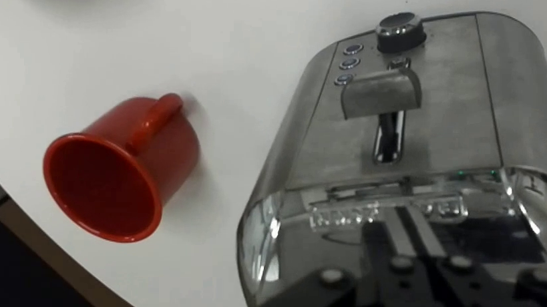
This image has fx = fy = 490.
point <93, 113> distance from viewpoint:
44.0 cm
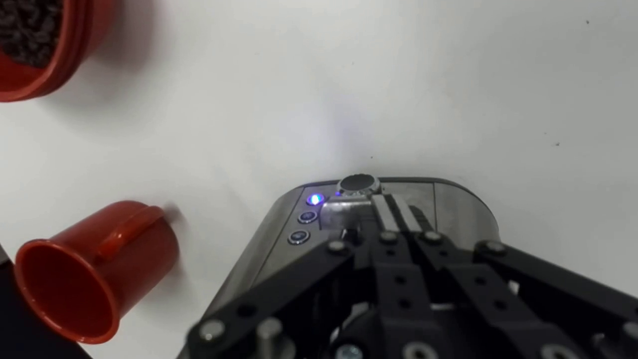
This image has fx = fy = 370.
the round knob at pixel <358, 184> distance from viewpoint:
20.1 cm
